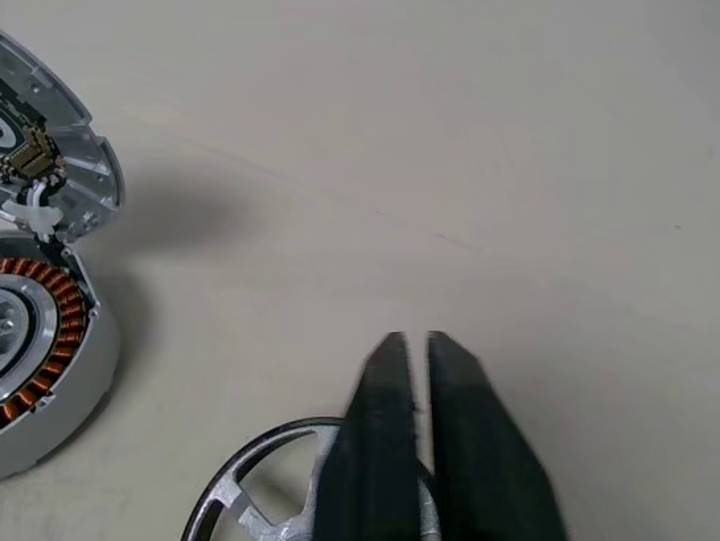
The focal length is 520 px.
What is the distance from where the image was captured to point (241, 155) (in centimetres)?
24.8

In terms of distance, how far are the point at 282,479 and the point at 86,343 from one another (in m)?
0.077

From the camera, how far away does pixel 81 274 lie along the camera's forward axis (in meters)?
0.184

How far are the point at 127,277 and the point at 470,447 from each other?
0.179 meters

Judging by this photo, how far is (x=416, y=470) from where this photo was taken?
0.067 m

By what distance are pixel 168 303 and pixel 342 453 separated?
0.500ft

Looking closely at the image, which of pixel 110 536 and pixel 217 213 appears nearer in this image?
pixel 110 536

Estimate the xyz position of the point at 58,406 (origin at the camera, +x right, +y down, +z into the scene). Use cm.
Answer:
(-9.5, 4.3, 16.2)

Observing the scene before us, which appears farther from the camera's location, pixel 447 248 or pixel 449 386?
pixel 447 248

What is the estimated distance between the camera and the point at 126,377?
18.8cm

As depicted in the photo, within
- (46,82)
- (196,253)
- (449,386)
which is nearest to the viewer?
(449,386)

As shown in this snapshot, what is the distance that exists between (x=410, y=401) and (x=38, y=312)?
15.1cm

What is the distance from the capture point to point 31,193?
0.176m

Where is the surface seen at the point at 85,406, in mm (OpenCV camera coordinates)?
(-92, 46, 172)

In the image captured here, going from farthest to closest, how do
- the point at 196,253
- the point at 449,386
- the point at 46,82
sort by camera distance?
the point at 196,253 > the point at 46,82 > the point at 449,386

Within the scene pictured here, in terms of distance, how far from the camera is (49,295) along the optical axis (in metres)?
0.178

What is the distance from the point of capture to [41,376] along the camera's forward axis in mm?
163

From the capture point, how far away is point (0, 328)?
0.168 m

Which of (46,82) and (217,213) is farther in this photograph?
(217,213)

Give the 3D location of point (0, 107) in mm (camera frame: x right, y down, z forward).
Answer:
(-112, -51, 161)

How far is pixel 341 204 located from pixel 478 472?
0.575ft

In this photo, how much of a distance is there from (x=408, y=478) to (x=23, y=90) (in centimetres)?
16.0

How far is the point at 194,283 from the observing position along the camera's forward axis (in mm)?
207
